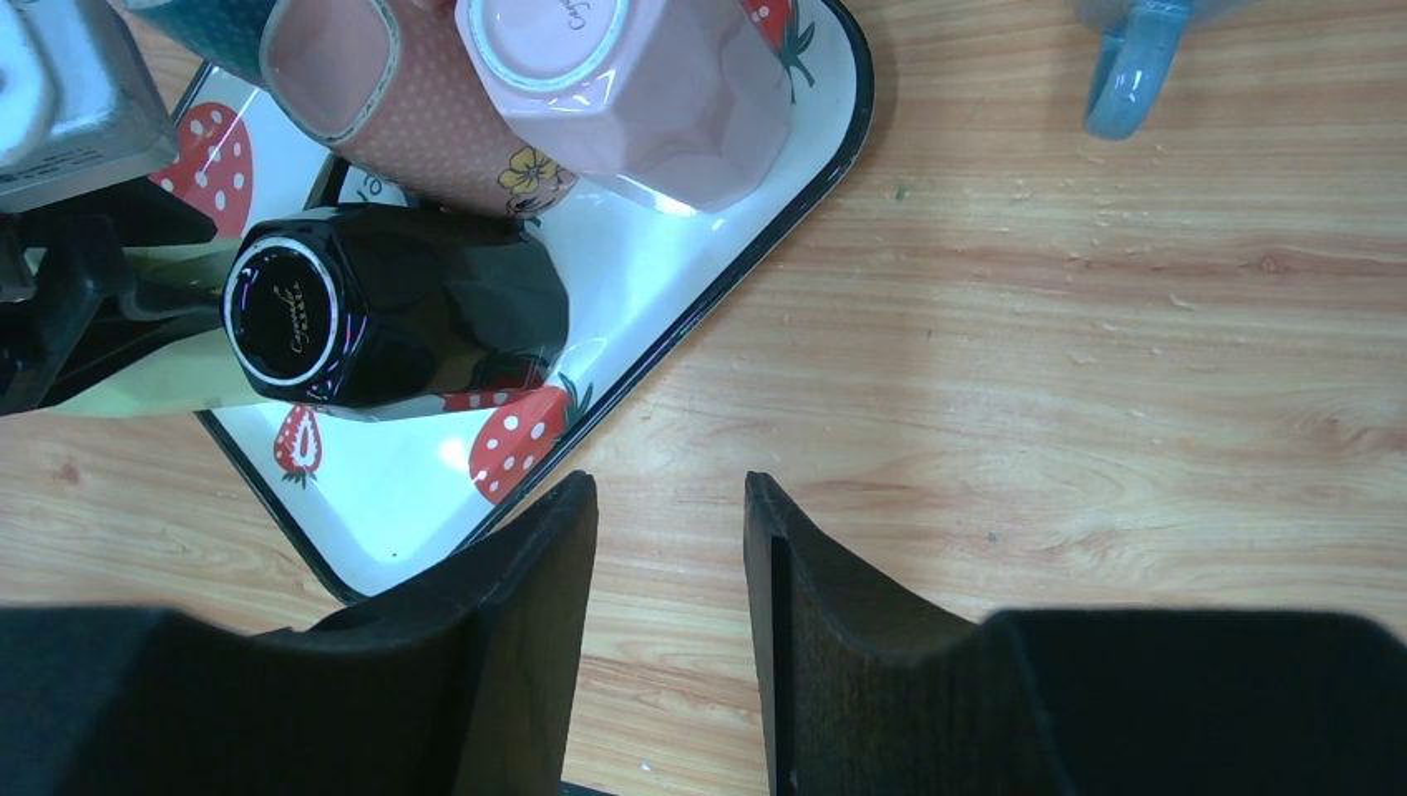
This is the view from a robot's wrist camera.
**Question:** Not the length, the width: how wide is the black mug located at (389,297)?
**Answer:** 6.7 centimeters

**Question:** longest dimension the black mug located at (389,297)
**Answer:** 12.7 centimeters

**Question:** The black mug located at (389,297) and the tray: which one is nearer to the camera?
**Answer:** The black mug

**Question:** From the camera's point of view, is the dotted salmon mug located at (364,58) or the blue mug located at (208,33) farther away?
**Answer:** The blue mug

